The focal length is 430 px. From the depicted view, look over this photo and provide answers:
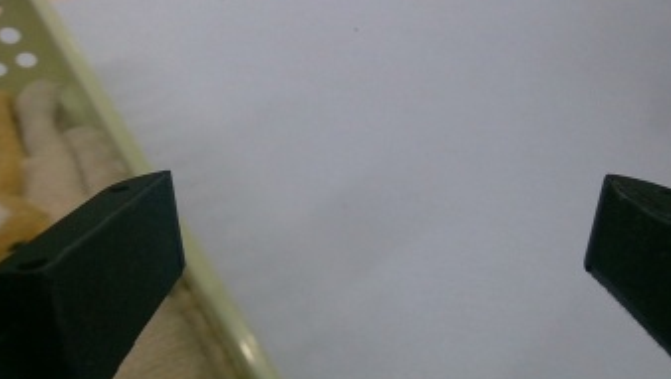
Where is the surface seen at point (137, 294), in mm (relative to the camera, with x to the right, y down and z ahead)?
(-36, 19, 79)

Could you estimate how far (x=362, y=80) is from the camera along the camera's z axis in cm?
28.5

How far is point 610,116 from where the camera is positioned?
28.8 cm

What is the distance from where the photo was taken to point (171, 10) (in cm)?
30.4

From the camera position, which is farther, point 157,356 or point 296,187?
point 296,187

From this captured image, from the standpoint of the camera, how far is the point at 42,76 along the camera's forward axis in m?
0.242

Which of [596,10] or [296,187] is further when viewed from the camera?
[596,10]

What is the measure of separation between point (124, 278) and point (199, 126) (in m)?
0.190

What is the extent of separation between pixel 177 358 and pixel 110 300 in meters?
0.096

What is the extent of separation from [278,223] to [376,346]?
0.257 ft

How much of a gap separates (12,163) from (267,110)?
12.8cm

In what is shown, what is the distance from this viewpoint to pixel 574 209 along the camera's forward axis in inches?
9.67

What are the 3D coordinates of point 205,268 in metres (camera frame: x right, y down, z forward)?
(-0.036, 0.022, 0.122)

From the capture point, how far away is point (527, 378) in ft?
0.638

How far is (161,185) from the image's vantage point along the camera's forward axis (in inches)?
3.43

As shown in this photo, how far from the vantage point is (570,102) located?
29.2 centimetres

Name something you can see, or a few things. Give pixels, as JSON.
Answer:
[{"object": "basket wall", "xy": [86, 112]}]

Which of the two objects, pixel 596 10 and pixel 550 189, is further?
pixel 596 10
